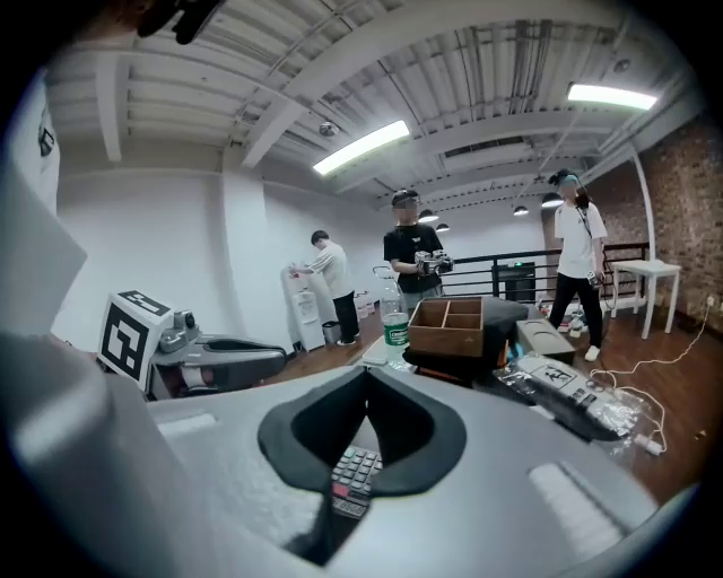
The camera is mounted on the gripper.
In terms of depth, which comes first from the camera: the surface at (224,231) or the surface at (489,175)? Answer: The surface at (224,231)
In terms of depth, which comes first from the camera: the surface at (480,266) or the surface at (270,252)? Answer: The surface at (270,252)
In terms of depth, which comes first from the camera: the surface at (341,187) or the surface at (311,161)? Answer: The surface at (311,161)
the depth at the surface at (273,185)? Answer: 2.25 m
